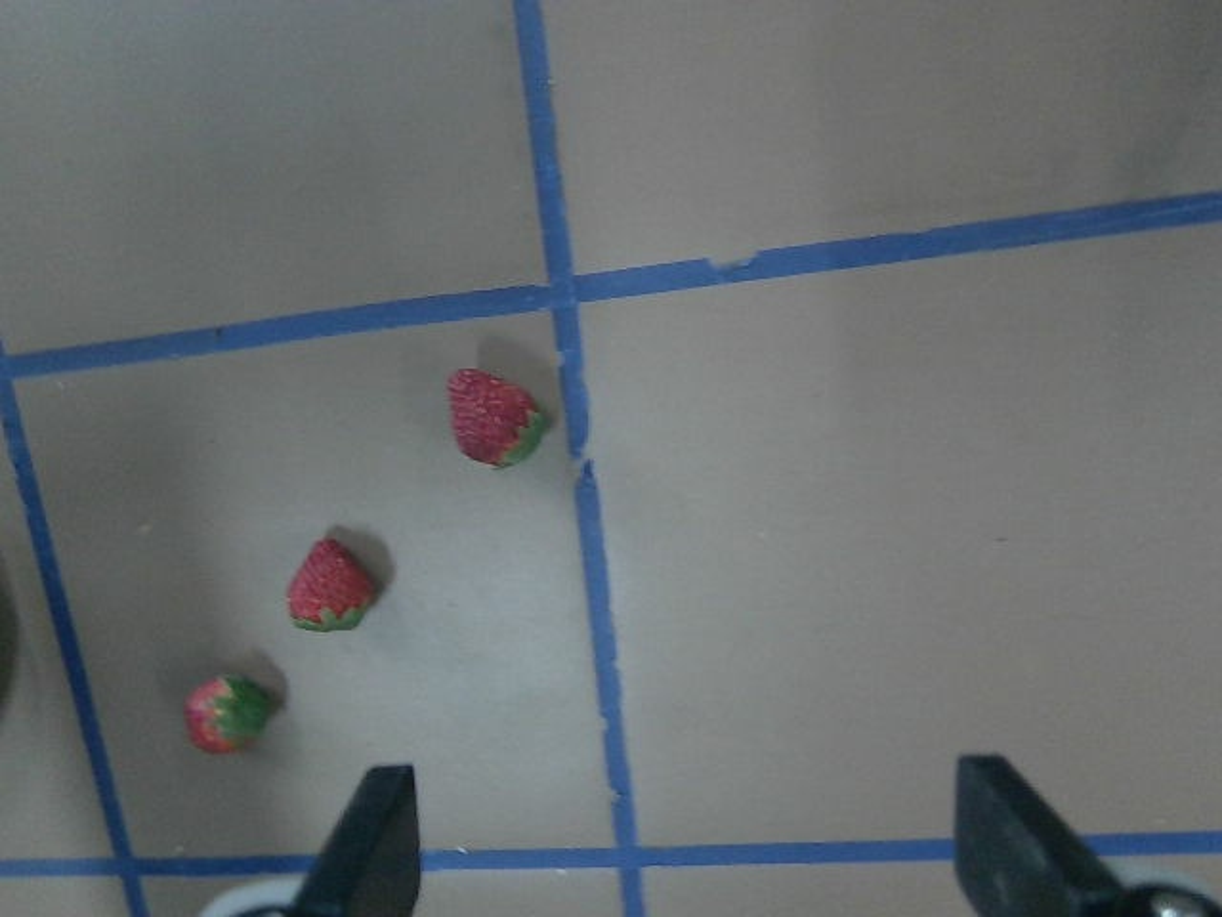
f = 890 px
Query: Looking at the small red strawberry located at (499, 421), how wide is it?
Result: I'd estimate 0.035 m.
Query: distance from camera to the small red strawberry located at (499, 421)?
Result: The camera is 0.312 m from the small red strawberry located at (499, 421).
